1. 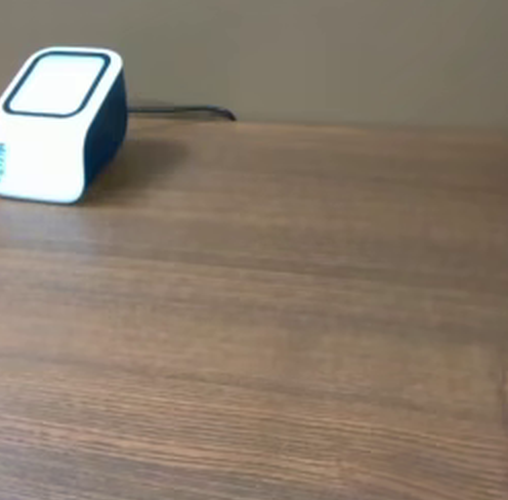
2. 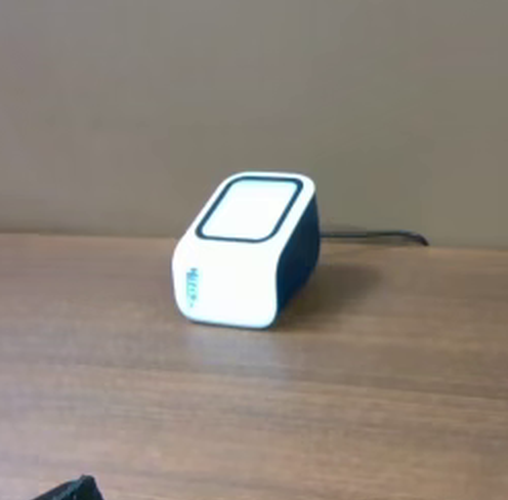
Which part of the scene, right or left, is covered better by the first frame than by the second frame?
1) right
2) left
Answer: 1) right
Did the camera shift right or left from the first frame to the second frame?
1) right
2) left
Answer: 2) left
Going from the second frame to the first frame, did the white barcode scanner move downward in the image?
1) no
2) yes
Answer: 1) no
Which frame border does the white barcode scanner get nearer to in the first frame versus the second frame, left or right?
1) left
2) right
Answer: 1) left
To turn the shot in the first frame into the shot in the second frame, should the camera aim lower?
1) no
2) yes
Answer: 1) no
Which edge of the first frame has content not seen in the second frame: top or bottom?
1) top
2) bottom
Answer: 2) bottom
